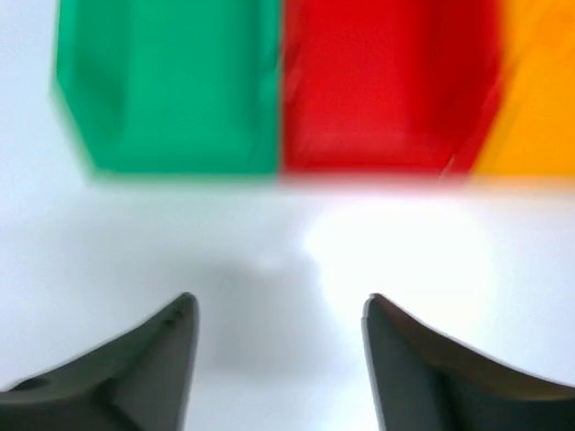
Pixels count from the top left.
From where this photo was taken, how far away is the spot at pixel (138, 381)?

9 cm

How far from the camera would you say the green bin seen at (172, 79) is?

30 cm

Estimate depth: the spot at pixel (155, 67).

30 cm

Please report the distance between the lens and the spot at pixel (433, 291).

30 cm

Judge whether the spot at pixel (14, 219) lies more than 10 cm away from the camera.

yes

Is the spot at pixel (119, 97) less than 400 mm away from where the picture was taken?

yes

